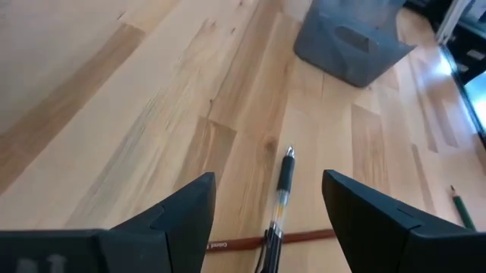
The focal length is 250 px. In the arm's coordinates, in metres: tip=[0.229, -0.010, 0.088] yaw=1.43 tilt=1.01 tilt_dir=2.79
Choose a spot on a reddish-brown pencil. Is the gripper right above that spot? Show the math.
Reddish-brown pencil: at (247, 243)
Going straight down, the gripper lands at: (217, 236)
Gap right in the image ≈ 0.024 m
Gap up in the image ≈ -0.003 m
Image right, in the arm's axes = (cos(yaw), sin(yaw)) = (cos(1.43), sin(1.43)) = (0.140, 0.990)
Image up, in the arm's axes = (-sin(yaw), cos(yaw)) = (-0.990, 0.140)
Move = gap right × image right + gap up × image up = 0.024 × (0.140, 0.990) + (-0.003) × (-0.990, 0.140) = (0.006, 0.023) m
Target = tip + move = (0.229, -0.010) + (0.006, 0.023) = (0.235, 0.013) m
Distance to move = √(0.006² + 0.023²) = 0.024 m
Lined up (within 0.02 m)? 0.024 ≥ 0.02, so no
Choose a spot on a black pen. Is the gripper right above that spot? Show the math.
Black pen: at (274, 235)
Going straight down, the gripper lands at: (217, 236)
Gap right in the image ≈ 0.045 m
Gap up in the image ≈ 0.003 m
Image right, in the arm's axes = (cos(yaw), sin(yaw)) = (cos(1.43), sin(1.43)) = (0.140, 0.990)
Image up, in the arm's axes = (-sin(yaw), cos(yaw)) = (-0.990, 0.140)
Move = gap right × image right + gap up × image up = 0.045 × (0.140, 0.990) + 0.003 × (-0.990, 0.140) = (0.003, 0.045) m
Target = tip + move = (0.229, -0.010) + (0.003, 0.045) = (0.232, 0.035) m
Distance to move = √(0.003² + 0.045²) = 0.045 m
Lined up (within 0.02 m)? 0.045 ≥ 0.02, so no
